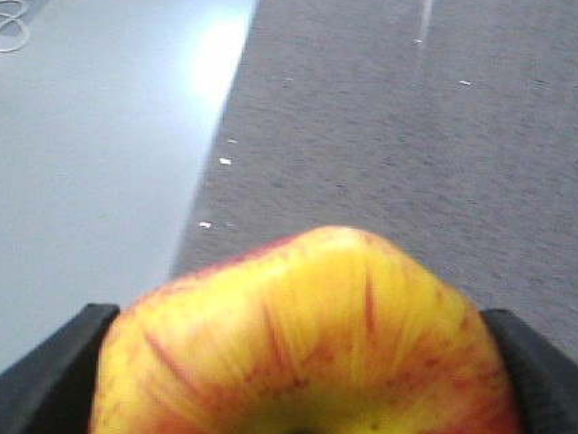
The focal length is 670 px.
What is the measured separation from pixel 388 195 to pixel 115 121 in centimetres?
160.4

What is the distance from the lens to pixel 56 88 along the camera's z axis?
2.189 metres

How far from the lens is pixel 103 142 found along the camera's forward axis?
1.992 metres

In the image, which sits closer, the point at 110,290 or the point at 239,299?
the point at 239,299

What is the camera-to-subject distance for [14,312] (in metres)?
1.549

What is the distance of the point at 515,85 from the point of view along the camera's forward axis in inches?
29.91

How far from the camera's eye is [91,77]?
223.8 cm

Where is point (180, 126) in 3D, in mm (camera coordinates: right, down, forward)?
(-337, -281, 2059)

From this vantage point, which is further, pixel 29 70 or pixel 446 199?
pixel 29 70

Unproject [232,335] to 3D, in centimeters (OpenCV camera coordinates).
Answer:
(-0.8, 1.6, 9.0)

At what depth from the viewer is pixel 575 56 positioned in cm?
80.7

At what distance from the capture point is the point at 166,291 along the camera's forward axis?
10.5cm

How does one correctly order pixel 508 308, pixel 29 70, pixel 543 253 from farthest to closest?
pixel 29 70
pixel 543 253
pixel 508 308

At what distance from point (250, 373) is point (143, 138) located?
198.7cm

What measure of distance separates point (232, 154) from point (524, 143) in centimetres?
30.1

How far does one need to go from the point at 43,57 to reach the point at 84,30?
21.6cm

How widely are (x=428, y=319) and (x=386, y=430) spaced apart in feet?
0.054

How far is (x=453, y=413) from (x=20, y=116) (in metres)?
2.179

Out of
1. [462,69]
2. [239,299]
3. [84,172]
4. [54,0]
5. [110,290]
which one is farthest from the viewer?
[54,0]

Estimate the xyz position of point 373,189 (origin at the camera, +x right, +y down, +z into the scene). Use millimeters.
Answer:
(80, -26, 630)

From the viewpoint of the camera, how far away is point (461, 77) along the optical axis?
30.30 inches

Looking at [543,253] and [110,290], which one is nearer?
[543,253]

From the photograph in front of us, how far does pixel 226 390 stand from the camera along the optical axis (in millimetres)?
90
